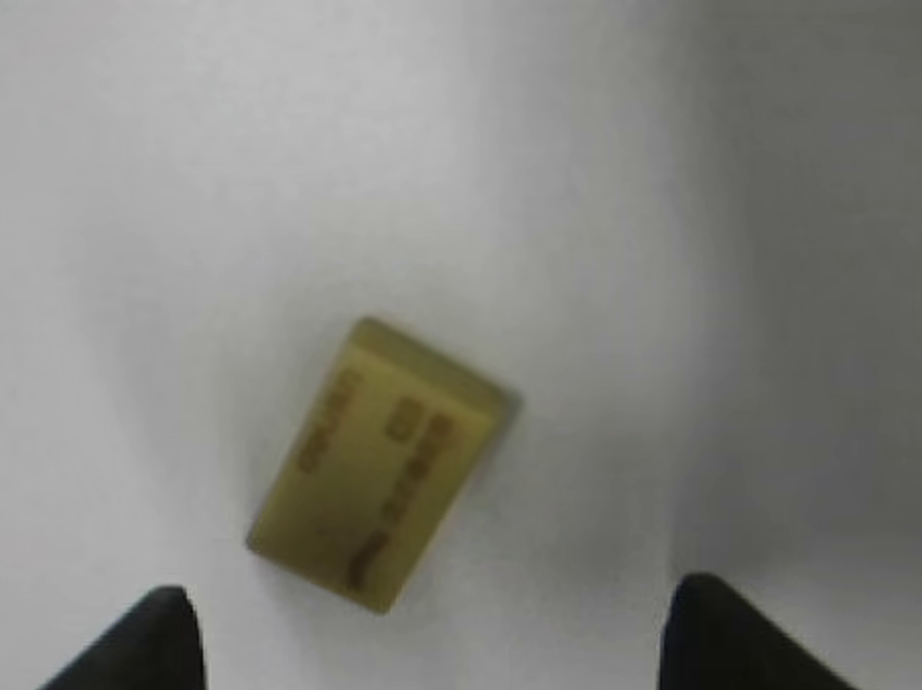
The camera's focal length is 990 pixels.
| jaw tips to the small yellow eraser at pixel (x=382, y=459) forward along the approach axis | 0.007 m |
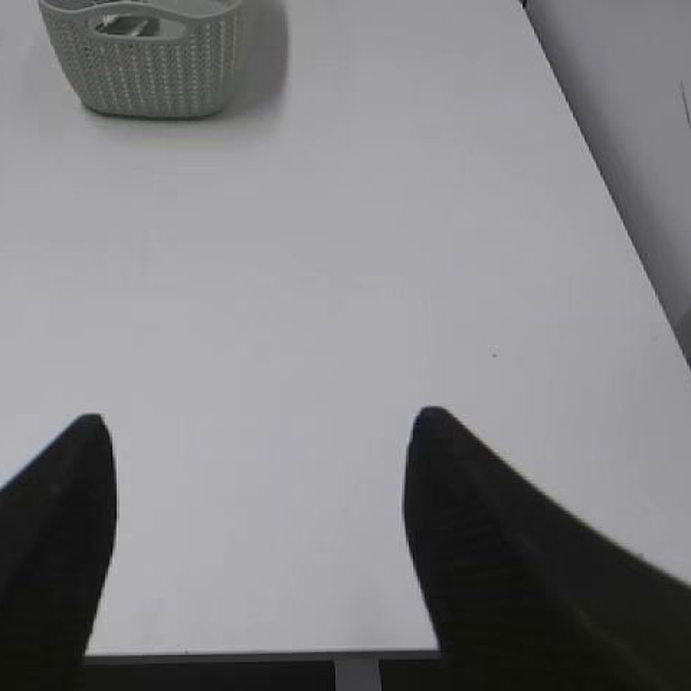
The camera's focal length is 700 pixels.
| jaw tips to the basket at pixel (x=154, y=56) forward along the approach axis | 0.410 m |
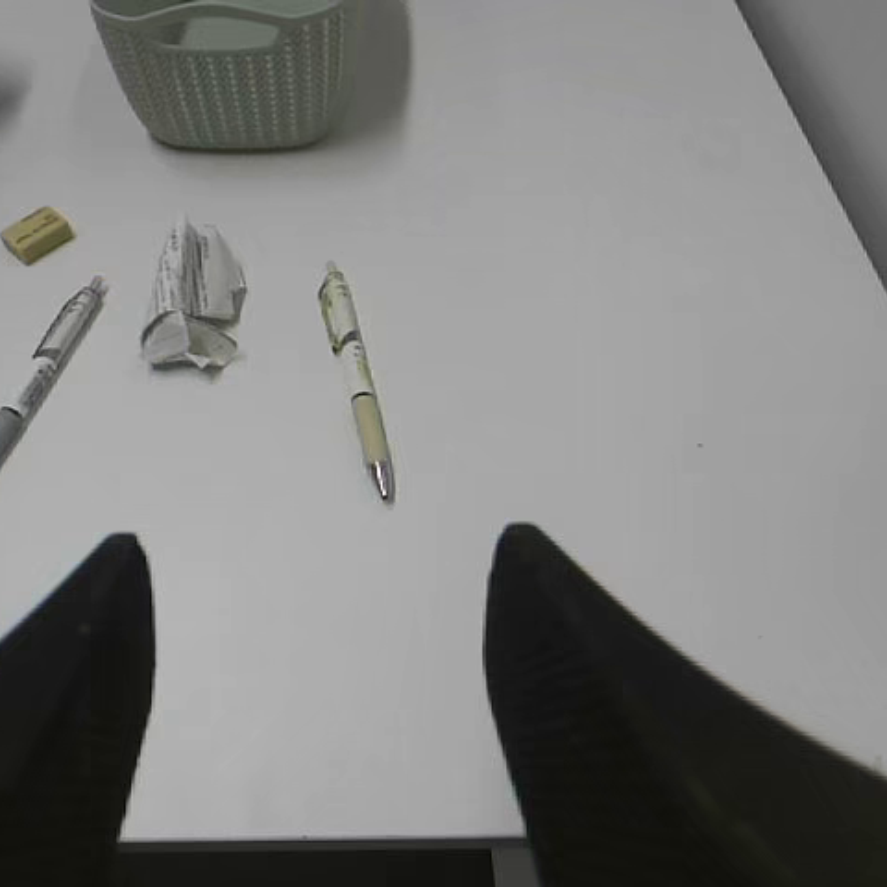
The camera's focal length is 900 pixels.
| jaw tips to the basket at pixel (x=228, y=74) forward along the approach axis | 0.418 m |
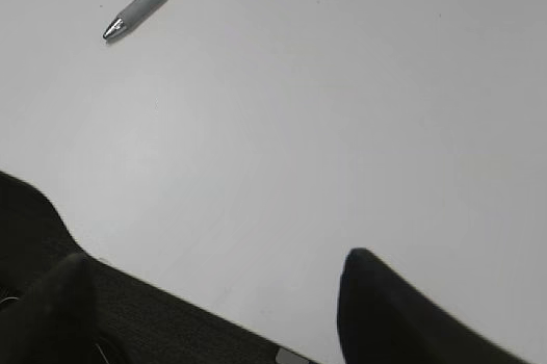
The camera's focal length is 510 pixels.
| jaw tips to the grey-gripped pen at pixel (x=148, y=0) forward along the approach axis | 0.261 m |
